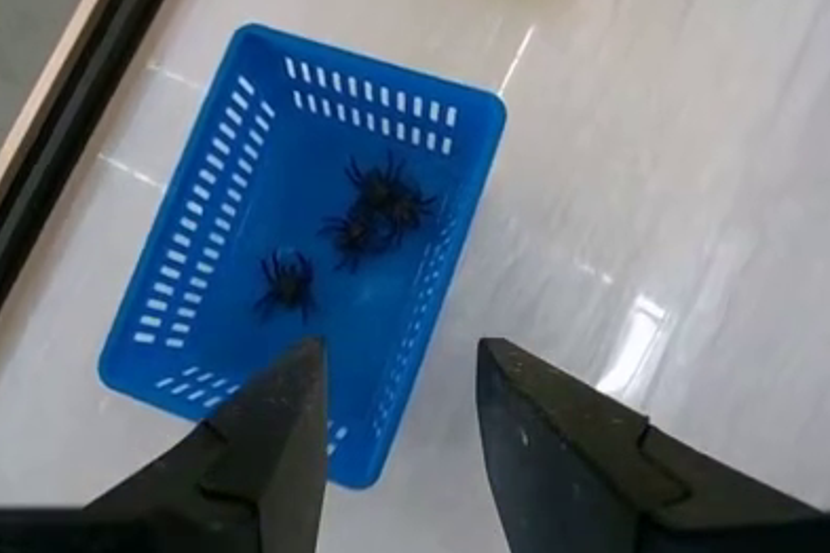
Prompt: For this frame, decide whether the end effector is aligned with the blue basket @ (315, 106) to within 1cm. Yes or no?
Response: No.

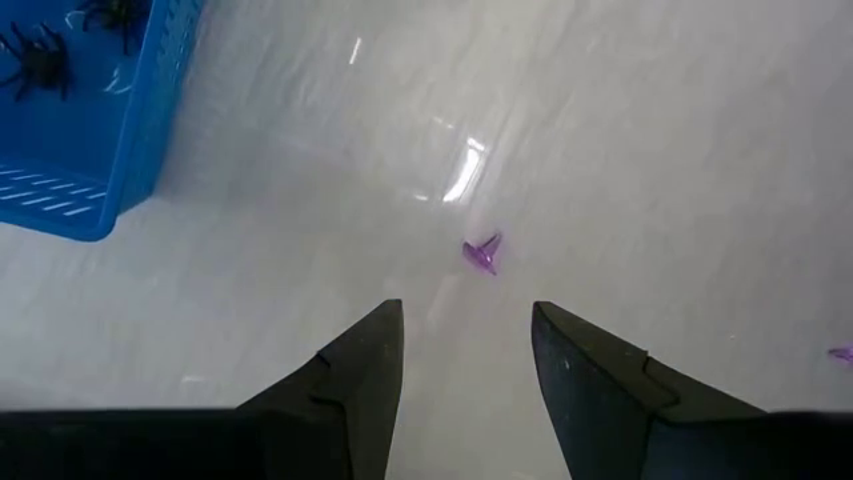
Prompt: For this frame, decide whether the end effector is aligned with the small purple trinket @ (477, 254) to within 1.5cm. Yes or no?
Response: No.

